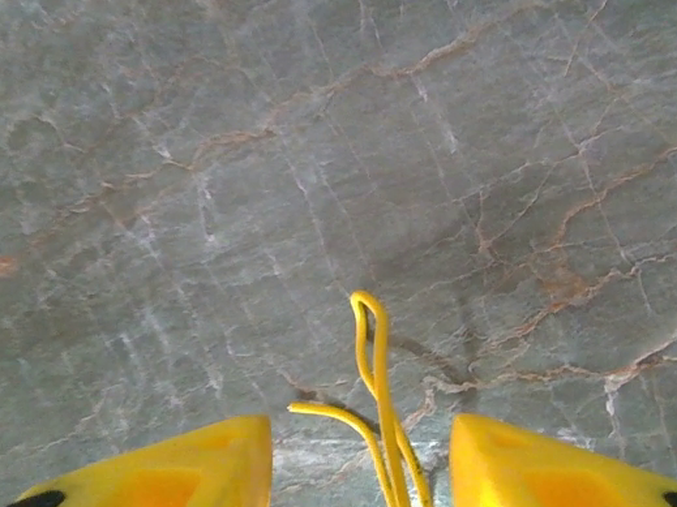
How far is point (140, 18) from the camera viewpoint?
162 millimetres

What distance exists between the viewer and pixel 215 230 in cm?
16.0

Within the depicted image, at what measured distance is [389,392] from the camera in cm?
14.7

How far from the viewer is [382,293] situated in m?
0.146

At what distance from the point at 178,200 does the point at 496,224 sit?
0.098 metres

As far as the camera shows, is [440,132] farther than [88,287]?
No

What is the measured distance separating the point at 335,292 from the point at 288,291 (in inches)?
0.58

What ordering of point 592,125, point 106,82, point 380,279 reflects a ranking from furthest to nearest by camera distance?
point 106,82
point 380,279
point 592,125

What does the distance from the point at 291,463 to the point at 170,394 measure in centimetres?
4.6

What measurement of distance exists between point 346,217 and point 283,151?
0.027m

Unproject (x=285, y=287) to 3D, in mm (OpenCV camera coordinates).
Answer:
(-16, 10, 155)

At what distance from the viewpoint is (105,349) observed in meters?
0.177

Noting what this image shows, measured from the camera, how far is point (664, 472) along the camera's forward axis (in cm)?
12.7

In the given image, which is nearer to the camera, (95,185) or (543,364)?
(543,364)

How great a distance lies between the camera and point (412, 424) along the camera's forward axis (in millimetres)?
147

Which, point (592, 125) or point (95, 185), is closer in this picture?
point (592, 125)

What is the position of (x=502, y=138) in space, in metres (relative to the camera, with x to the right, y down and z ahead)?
(0.043, -0.030, 0.133)

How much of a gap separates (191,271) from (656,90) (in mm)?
140

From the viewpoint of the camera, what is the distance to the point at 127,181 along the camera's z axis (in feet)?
0.554

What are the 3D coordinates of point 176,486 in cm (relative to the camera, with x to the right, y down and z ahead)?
(-2.3, 3.3, 7.4)

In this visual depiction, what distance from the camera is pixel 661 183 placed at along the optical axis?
0.122 meters

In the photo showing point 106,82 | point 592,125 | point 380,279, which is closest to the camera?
point 592,125
